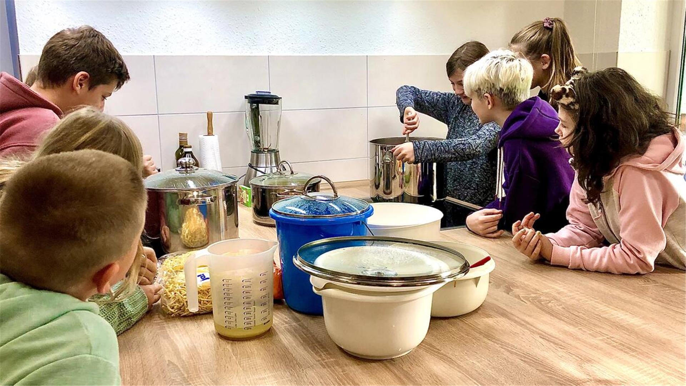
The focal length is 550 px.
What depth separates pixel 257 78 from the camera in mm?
2045

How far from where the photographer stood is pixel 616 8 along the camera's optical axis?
90.0 inches

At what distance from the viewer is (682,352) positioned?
77cm

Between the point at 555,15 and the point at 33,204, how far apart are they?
2490 millimetres

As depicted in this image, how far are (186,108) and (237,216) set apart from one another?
0.85 meters

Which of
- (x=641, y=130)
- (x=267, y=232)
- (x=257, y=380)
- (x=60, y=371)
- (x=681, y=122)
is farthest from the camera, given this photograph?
(x=681, y=122)

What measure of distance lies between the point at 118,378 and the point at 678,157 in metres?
1.04

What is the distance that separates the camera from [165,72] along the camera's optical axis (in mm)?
1924

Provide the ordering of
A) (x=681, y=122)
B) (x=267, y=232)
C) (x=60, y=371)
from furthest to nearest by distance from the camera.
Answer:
(x=681, y=122), (x=267, y=232), (x=60, y=371)

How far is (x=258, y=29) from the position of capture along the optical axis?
2045 millimetres

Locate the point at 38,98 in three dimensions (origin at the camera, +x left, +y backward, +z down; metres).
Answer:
(0.70, -1.27, -0.22)

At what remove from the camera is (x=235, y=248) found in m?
0.92

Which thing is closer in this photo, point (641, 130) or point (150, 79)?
point (641, 130)

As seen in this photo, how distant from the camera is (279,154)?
206 cm

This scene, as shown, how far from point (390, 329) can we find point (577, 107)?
0.67 metres

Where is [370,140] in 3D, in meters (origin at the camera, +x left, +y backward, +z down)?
(-0.10, -2.01, -0.19)

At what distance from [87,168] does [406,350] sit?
47 cm

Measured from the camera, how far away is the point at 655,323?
866 millimetres

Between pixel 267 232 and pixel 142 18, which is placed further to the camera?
pixel 142 18

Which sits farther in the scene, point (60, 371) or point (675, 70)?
point (675, 70)

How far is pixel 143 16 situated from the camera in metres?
1.89

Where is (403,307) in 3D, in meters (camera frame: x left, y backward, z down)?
(-0.08, -0.73, 0.15)

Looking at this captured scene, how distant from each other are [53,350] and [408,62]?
1.94 m
